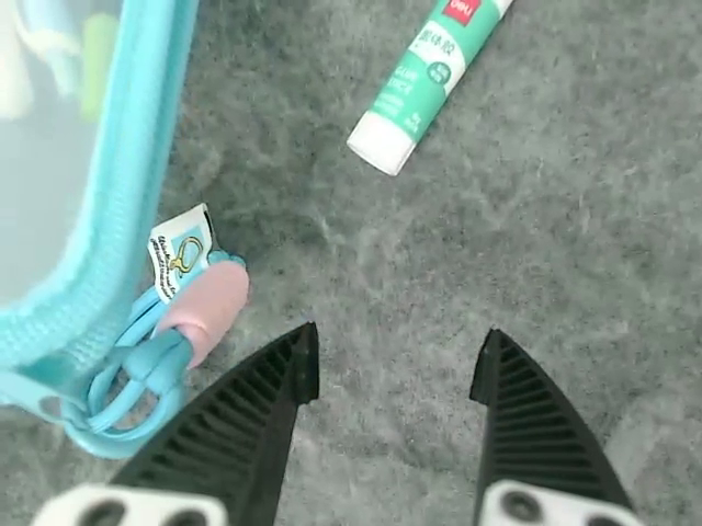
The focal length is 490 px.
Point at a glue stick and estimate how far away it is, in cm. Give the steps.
Position in the image: (422, 82)
Edges: (403, 56), (452, 89)
Apparent span = √((452 - 403)² + (89 - 56)²) = 59 px
True span ≈ 1.9 cm
Distance from the camera = focal length × true span / apparent span = 490 × 1.9 / 59 = 15.8 cm
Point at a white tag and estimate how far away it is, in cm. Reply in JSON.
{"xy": [181, 252], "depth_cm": 17.7}
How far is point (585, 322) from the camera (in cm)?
18.0
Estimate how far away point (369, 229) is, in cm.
18.0
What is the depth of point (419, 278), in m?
0.181
